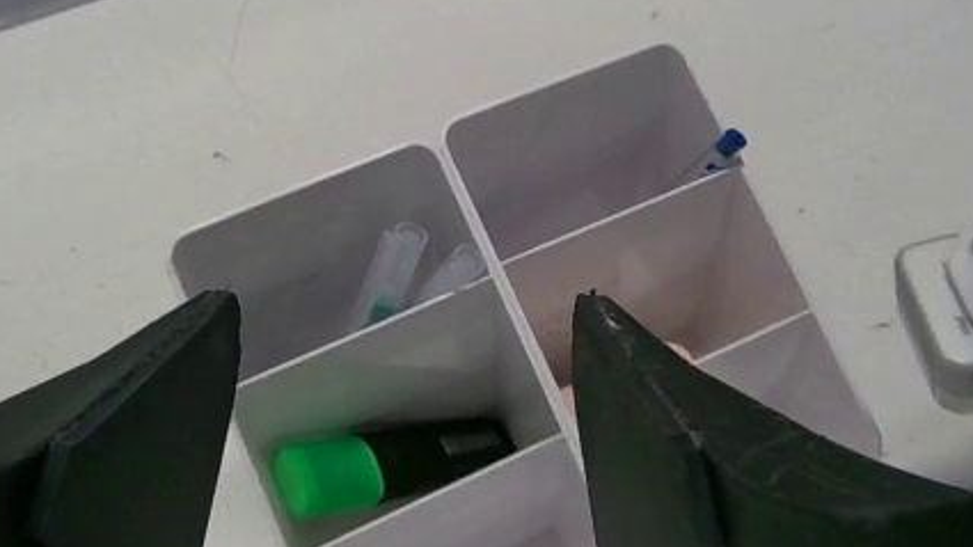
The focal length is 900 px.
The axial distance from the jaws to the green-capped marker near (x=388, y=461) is 0.051 m.
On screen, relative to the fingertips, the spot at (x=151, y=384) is lower.
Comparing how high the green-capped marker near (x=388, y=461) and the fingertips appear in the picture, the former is lower.
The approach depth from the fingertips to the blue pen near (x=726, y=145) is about 0.130 m.
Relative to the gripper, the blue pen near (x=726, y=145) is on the right.
